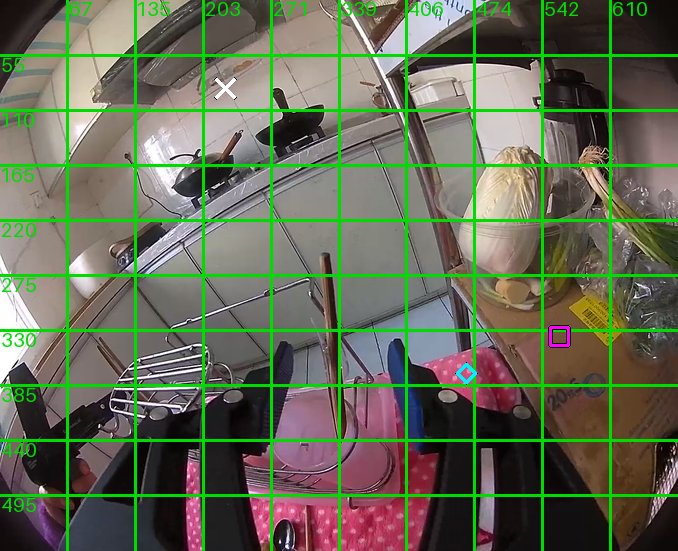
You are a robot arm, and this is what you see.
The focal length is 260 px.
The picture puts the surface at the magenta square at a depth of 23.7 cm.
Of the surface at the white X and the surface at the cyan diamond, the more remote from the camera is the surface at the white X.
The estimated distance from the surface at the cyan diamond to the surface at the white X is 154.2 cm.
